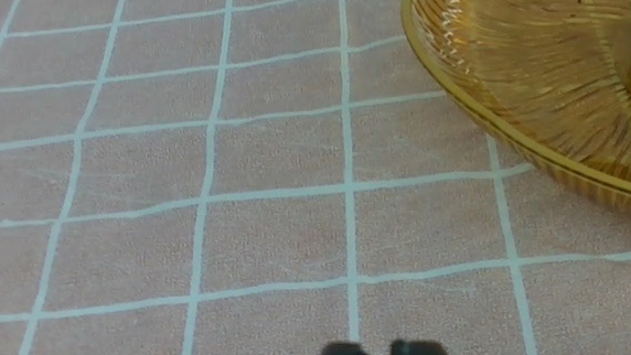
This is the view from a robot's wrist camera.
Relative to the spot at pixel (352, 283), how far back does the spot at pixel (79, 89) sit?
Options: 2.8 cm | 5.1 cm | 9.5 cm | 17.6 cm
9.5 cm

Who's closer to the camera, the spot at pixel (367, 256) or the spot at pixel (43, 131)?
Options: the spot at pixel (367, 256) | the spot at pixel (43, 131)
the spot at pixel (367, 256)

How far does the camera sit from the spot at pixel (400, 313)?
Options: 52.2 cm | 28.0 cm
28.0 cm

Tell me the distance from the viewpoint to the spot at pixel (608, 81).
Options: 34.1 cm | 67.6 cm
34.1 cm

Along the viewing direction, how far away is the spot at pixel (123, 152)?
Options: 111.0 cm | 19.8 cm | 62.5 cm | 35.2 cm
35.2 cm

Now find how far the spot at pixel (400, 313) is from the spot at pixel (43, 131).
Options: 16.1 cm | 4.4 cm | 8.4 cm
16.1 cm

